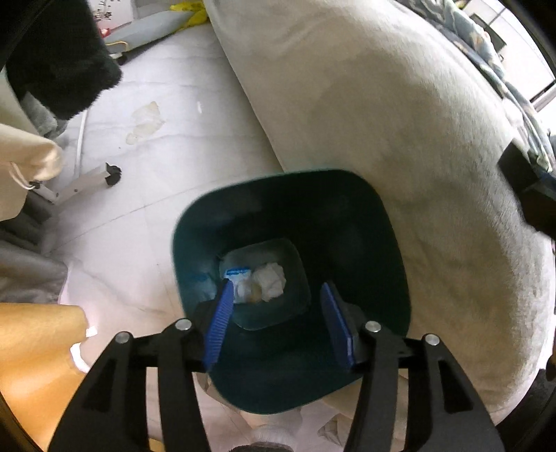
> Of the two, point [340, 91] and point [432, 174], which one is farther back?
point [340, 91]
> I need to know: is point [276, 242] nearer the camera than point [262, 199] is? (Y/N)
N
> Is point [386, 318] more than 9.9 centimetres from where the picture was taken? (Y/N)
Y
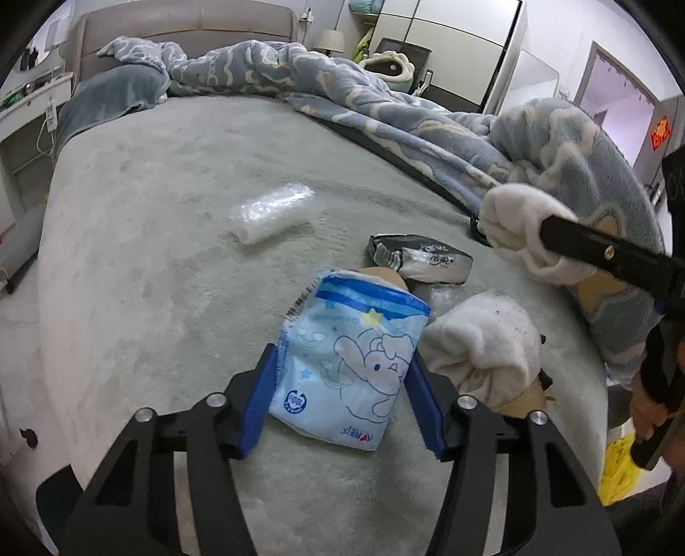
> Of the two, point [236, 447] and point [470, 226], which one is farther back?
point [470, 226]
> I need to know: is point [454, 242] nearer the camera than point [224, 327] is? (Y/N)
N
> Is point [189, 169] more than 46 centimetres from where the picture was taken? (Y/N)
N
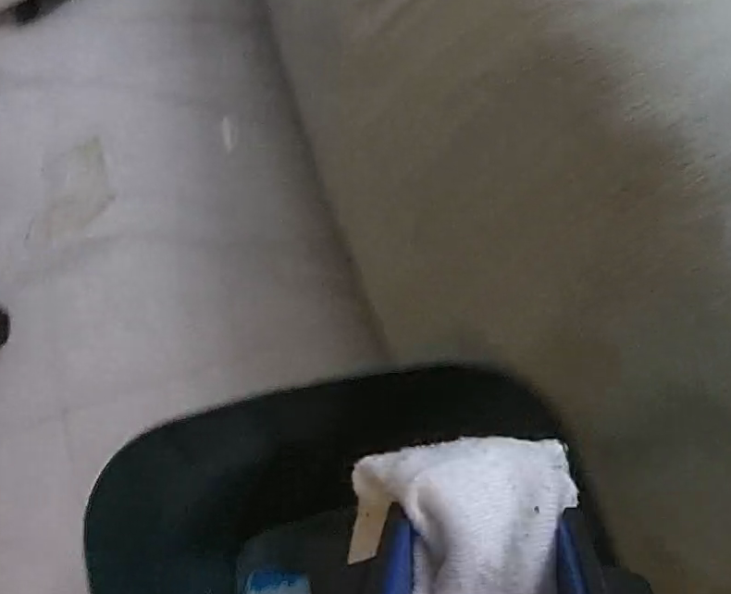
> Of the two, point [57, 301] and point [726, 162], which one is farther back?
point [57, 301]
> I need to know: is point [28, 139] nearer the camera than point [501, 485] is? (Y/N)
N
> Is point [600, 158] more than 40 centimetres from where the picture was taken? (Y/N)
N
